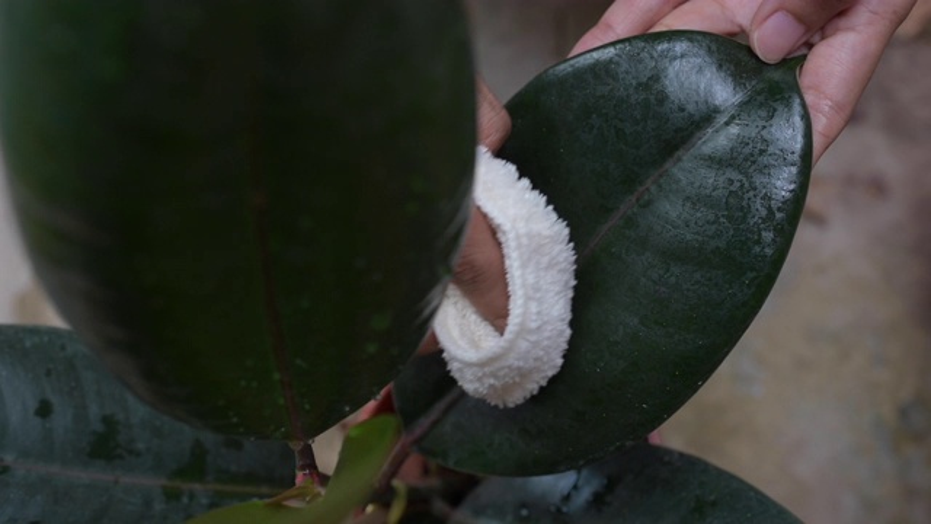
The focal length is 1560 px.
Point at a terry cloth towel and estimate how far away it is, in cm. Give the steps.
Pixel: (527, 296)
Edge pixels: (501, 406), (515, 168)
Size in pixels = √((515 − 501)² + (406 − 168)²) = 238 px
Real size ≈ 8.5 cm
Distance = focal length × real size ÷ size in pixels = 1560 × 8.5 ÷ 238 = 55.7 cm
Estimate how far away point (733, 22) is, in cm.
68.3
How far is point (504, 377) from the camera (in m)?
0.566
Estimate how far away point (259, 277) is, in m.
0.390
